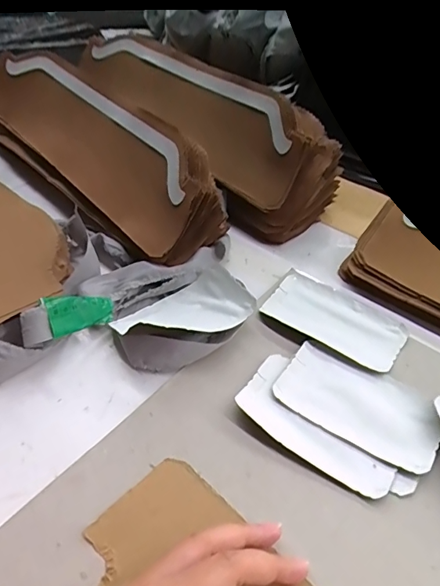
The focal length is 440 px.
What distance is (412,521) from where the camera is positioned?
0.280m

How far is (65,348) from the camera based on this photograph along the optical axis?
37.7 cm

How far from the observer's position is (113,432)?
32.1 centimetres

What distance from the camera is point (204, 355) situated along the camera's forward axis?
0.359 meters

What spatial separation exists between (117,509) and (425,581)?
18.9cm

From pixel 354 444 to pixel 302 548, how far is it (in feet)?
0.263

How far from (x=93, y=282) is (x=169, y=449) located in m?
0.165

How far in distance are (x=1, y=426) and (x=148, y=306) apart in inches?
5.91

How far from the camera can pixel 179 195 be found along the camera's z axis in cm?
39.6

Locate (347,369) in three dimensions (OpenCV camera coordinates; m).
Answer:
(0.103, 0.062, 0.359)

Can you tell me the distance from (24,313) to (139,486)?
0.155 m

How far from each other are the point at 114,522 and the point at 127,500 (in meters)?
0.015

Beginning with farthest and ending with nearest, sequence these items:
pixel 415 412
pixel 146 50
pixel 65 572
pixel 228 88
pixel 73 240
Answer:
1. pixel 146 50
2. pixel 228 88
3. pixel 73 240
4. pixel 415 412
5. pixel 65 572

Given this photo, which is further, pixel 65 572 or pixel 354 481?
pixel 354 481

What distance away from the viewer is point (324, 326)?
1.280ft

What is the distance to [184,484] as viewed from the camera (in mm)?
298

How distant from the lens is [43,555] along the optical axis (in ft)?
0.871

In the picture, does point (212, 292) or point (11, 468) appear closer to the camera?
point (11, 468)

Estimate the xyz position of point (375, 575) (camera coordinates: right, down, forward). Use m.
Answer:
(0.092, 0.166, 0.261)

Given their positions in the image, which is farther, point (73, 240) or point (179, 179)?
point (73, 240)

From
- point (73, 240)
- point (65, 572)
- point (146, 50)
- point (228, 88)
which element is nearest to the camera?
point (65, 572)

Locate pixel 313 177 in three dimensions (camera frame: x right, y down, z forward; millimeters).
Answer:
(95, -117, 452)

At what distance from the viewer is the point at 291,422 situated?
0.326 m
